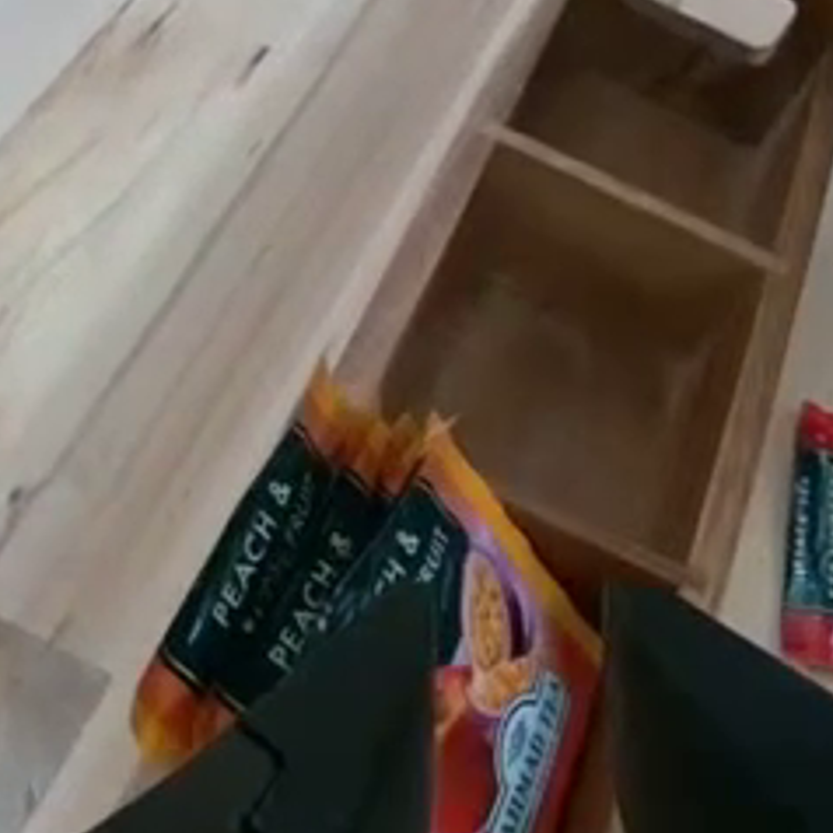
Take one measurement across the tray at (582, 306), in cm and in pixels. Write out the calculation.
Physical span ≈ 7.7 cm
Edges: (452, 156), (790, 325)
Span in pixels = √((790 − 452)² + (325 − 156)²) = 378 px
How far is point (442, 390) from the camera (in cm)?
25.3
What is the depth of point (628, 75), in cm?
30.1
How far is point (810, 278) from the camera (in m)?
0.30
